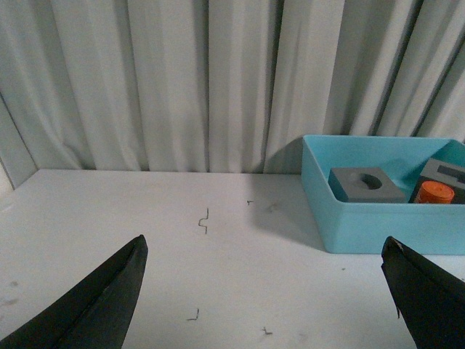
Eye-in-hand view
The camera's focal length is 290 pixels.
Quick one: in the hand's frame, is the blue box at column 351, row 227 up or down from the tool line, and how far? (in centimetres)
down: 19.6 cm
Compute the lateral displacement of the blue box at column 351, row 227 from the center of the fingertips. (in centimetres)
right: 16.1 cm
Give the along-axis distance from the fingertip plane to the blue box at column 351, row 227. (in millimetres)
approx. 244 mm
